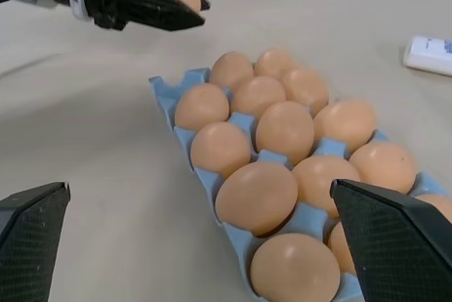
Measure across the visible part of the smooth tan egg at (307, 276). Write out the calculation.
Real span ~ 4.4 cm
Edges: (255, 254), (337, 289)
Span in the image = sqrt((337 - 255)**2 + (289 - 254)**2) = 89 px
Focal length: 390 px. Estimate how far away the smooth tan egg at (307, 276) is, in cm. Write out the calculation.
Depth = focal length * real span / span in the image = 390 * 4.4 / 89 = 19.3 cm
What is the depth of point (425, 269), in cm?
6.6
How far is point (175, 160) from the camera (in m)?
0.320
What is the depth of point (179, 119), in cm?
30.7
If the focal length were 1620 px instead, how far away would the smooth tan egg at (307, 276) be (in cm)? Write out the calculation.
Depth = focal length * real span / span in the image = 1620 * 4.4 / 89 = 80.1 cm
